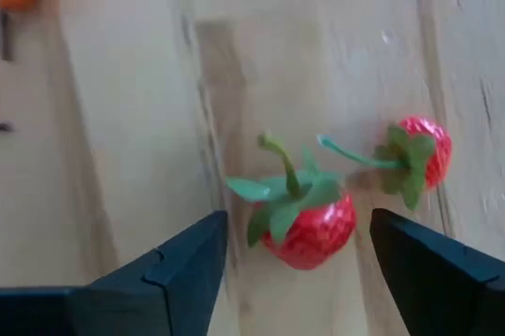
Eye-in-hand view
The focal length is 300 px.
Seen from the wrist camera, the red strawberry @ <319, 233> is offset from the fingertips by 0.002m right.
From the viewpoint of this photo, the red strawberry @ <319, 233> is 0.087m away.
